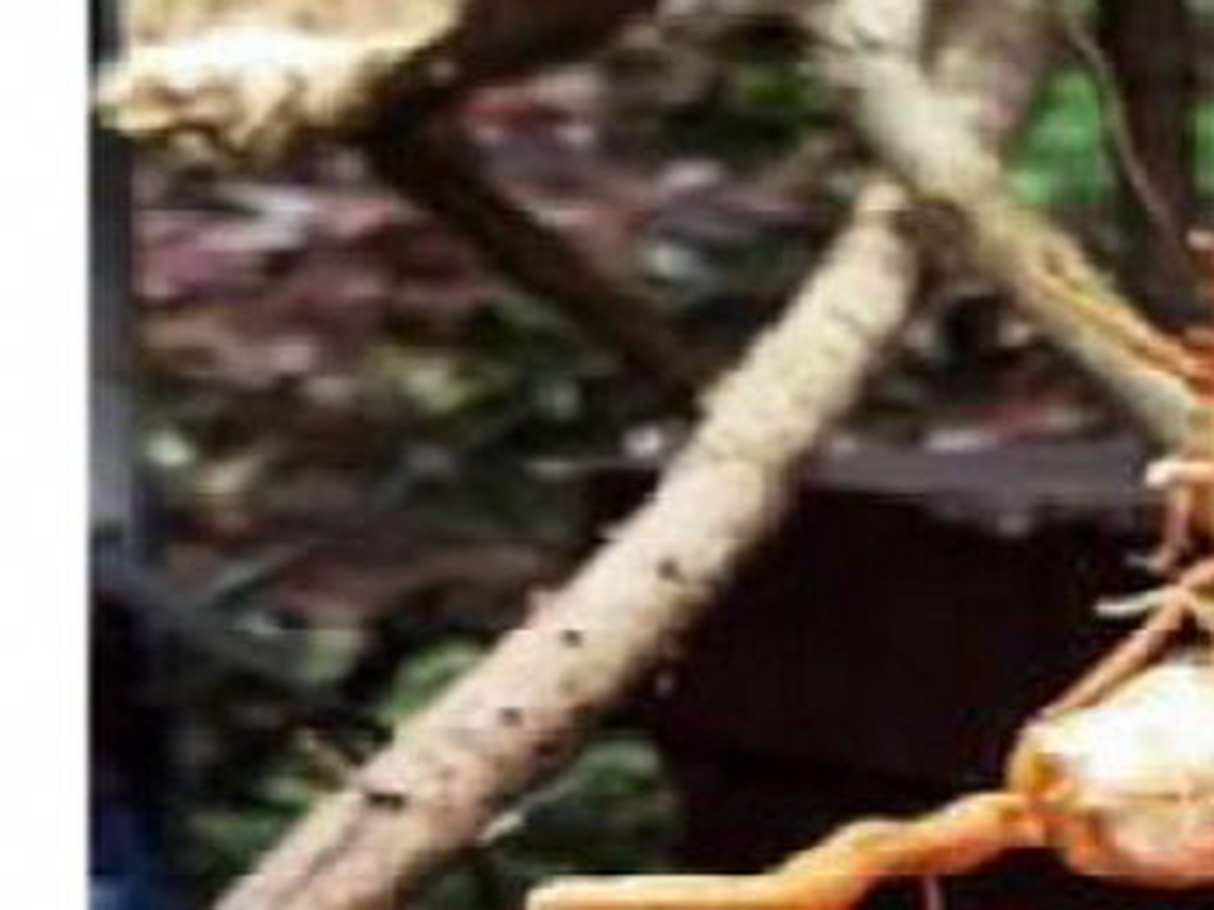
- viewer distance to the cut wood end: 825 mm
